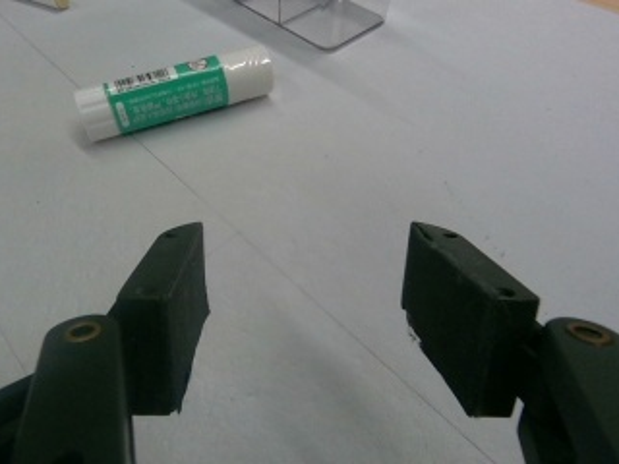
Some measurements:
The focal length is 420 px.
The glue stick at (173,91) width in m? 0.023
How far does the glue stick at (173,91) lie from the point of view of this shot in m? 0.201
Longest side of the glue stick at (173,91) — how long in m? 0.095
